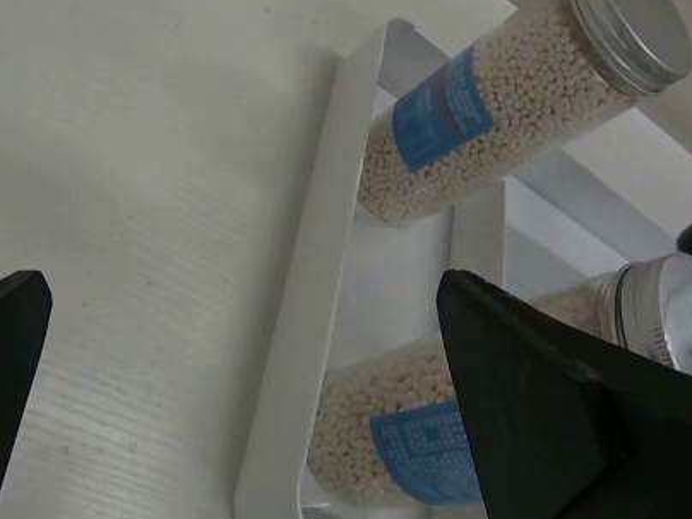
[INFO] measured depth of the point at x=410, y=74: 0.385 m
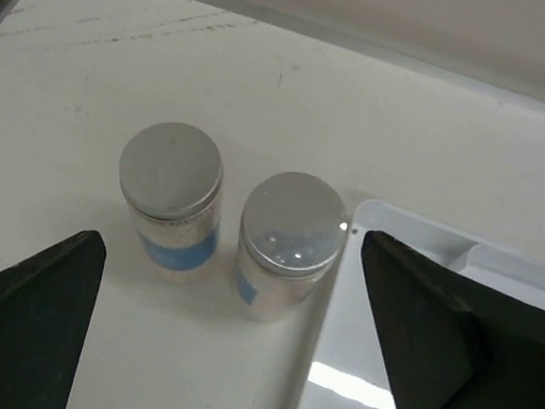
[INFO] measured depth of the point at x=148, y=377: 0.361 m
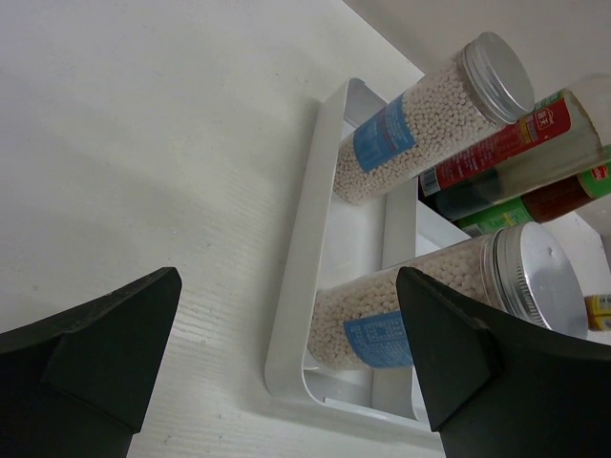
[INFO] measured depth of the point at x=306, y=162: 0.318 m
